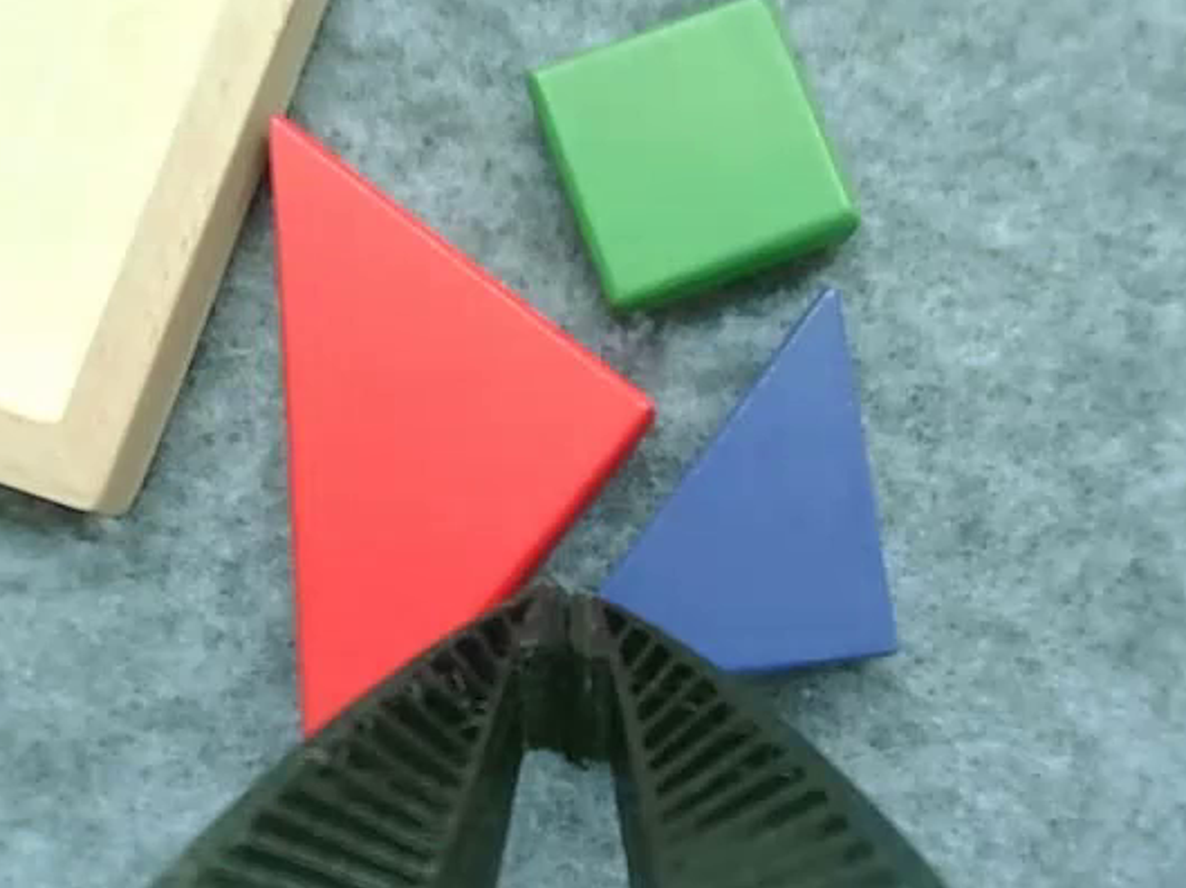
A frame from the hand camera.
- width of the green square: 3.4 cm.
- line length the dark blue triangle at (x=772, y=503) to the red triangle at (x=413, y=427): 4.7 cm.
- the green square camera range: 13.3 cm.
